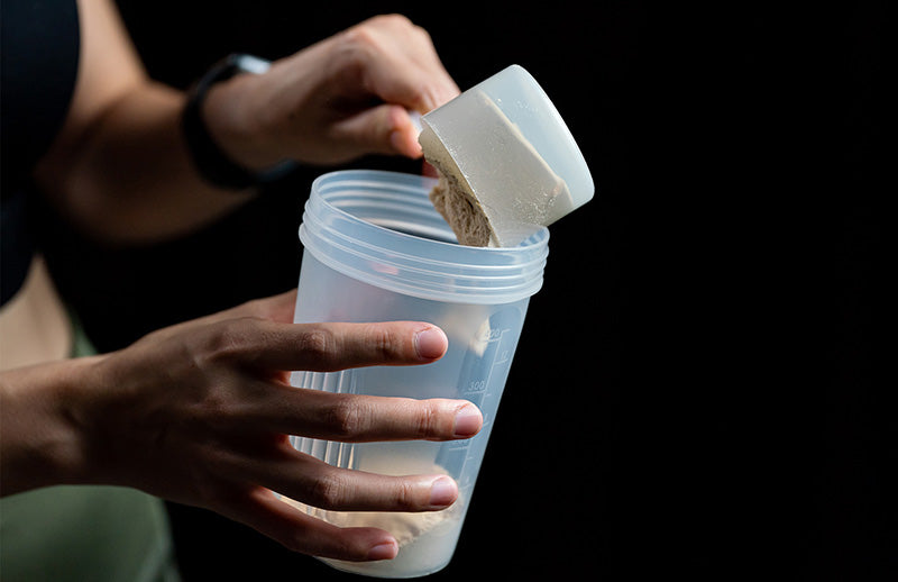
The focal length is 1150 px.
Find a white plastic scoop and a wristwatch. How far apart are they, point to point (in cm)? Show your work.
White plastic scoop: pixel (503, 162), depth ≈ 39.5 cm
Wristwatch: pixel (205, 143), depth ≈ 58.0 cm
Offset across the image ≈ 14.5 cm
Depth offset = 58.0 - 39.5 = 18.5 cm
Straight-line distance = √(offset across the image² + depth offset²) = √(14.5² + 18.5²) = 23.5 cm
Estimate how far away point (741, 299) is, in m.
0.588
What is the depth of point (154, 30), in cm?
68.8
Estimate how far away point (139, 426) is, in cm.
41.2
